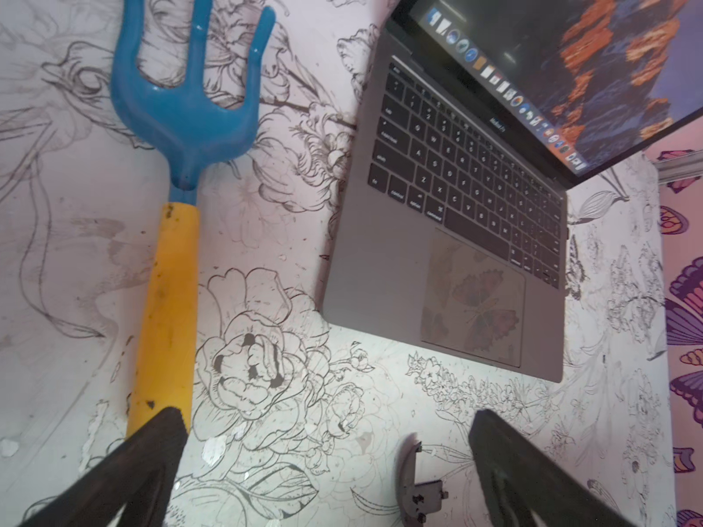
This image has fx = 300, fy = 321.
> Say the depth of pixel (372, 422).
207 mm.
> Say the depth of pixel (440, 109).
261 mm.
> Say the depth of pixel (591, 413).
389 mm.
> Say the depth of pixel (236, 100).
169 mm.
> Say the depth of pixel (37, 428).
113 mm.
